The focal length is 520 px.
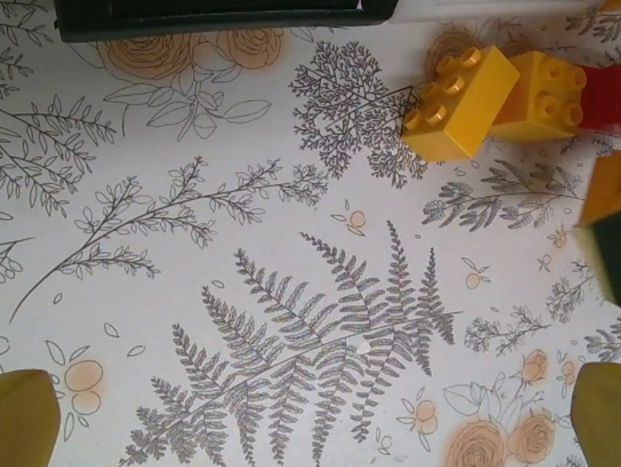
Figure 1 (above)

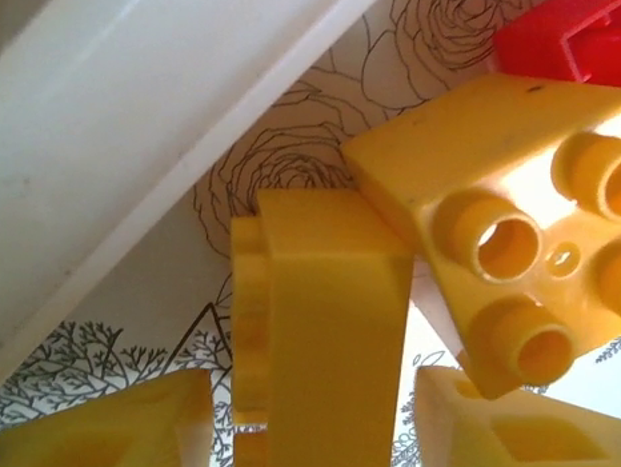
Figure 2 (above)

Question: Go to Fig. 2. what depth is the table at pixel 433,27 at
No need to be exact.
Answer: about 9 centimeters

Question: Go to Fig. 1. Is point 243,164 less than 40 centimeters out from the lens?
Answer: yes

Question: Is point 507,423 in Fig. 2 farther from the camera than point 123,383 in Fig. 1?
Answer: no

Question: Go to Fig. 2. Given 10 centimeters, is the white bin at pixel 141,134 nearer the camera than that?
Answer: yes

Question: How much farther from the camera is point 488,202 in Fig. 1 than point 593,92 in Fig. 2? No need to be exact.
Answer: 20 centimeters

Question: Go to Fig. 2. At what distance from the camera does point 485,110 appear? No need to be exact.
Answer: about 8 centimeters

